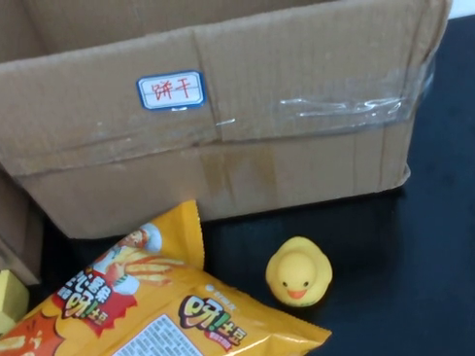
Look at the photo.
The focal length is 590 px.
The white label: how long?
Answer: 37 millimeters
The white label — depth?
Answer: 349 millimeters
